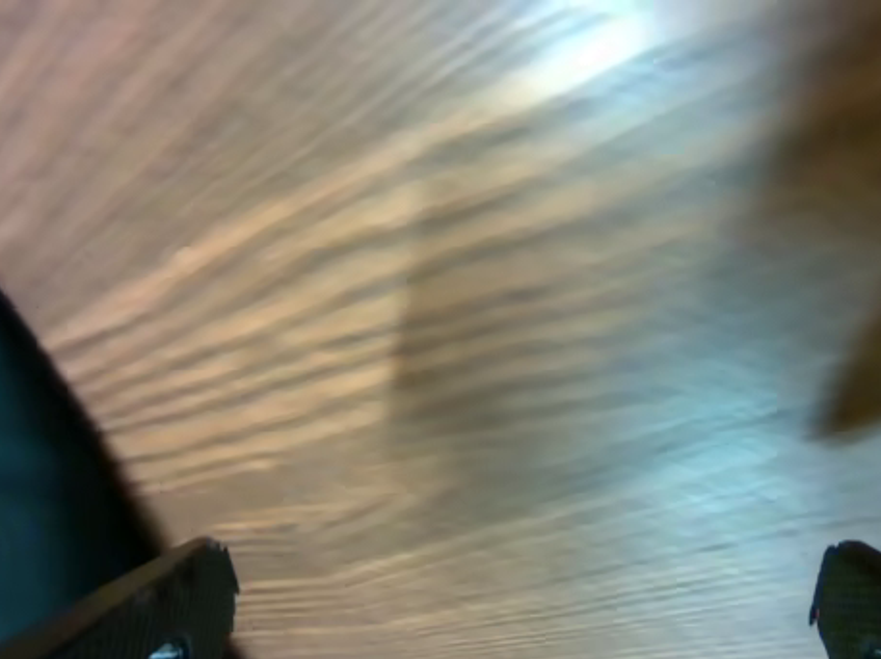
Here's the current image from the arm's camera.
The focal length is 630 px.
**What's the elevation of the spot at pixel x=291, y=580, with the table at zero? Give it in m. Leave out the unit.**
0.000

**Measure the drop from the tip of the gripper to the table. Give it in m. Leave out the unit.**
0.036

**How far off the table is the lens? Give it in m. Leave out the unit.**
0.098

